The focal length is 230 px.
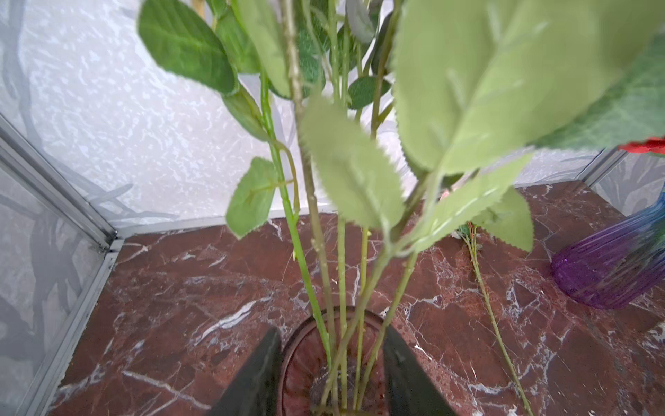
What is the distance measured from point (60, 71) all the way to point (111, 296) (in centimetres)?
31.8

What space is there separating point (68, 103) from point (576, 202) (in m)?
1.02

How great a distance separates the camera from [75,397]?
1.005ft

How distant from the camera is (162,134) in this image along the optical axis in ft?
1.26

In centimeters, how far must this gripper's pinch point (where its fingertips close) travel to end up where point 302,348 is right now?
9.2

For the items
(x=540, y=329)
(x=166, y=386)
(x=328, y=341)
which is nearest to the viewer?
(x=328, y=341)

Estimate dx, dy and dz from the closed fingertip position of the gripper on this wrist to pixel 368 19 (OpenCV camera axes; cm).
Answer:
(2.2, -14.8, 3.5)

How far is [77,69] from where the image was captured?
30.6cm

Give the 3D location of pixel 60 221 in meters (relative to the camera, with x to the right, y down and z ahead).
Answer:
(-0.478, 0.023, 0.410)

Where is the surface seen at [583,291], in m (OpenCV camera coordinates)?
(0.431, 0.134, 0.398)

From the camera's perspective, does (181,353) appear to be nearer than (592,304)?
Yes

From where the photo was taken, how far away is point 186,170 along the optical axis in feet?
1.44

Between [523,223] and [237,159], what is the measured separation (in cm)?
43.5

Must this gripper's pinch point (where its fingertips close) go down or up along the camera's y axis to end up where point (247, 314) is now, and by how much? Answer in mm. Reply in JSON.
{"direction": "down", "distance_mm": 112}

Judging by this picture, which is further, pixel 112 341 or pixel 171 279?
pixel 171 279

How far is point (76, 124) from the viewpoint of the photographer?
0.35m

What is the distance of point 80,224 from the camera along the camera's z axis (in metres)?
0.43

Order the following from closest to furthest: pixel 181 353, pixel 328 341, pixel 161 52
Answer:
1. pixel 161 52
2. pixel 328 341
3. pixel 181 353

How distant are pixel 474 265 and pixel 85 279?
0.76 meters

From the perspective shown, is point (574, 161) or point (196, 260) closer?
point (196, 260)

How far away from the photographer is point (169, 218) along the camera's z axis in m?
0.51

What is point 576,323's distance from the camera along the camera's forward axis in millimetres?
389

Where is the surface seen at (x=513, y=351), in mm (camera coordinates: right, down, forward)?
(282, 207, 359)

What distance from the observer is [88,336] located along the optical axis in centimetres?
35.2

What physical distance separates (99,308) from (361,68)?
517 mm

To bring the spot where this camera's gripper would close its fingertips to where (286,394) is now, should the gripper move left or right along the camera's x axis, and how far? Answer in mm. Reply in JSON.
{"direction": "left", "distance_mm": 28}

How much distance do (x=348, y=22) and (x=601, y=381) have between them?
21.63 inches
